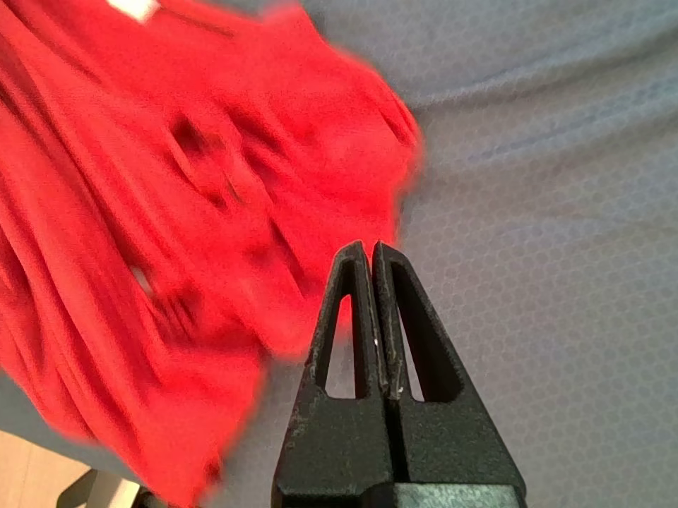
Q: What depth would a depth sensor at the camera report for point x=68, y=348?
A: 253 mm, roughly.
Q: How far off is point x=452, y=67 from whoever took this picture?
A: 257 mm, roughly.
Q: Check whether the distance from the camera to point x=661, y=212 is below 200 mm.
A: No
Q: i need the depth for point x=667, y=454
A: The depth is 246 mm.
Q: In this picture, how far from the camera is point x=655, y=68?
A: It's 244 mm away.
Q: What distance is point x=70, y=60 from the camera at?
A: Looks like 257 mm.
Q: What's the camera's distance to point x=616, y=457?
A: That's 251 mm.
